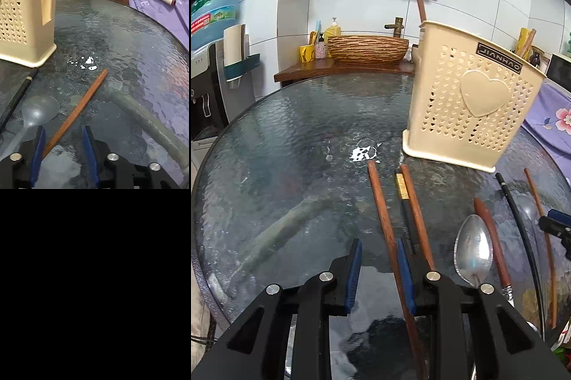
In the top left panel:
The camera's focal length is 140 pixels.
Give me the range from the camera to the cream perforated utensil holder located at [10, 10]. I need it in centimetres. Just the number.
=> 11.5
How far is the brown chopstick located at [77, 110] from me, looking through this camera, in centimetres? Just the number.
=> 14.8
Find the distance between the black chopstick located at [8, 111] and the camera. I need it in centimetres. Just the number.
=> 12.9
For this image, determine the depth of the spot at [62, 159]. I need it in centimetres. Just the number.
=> 11.6
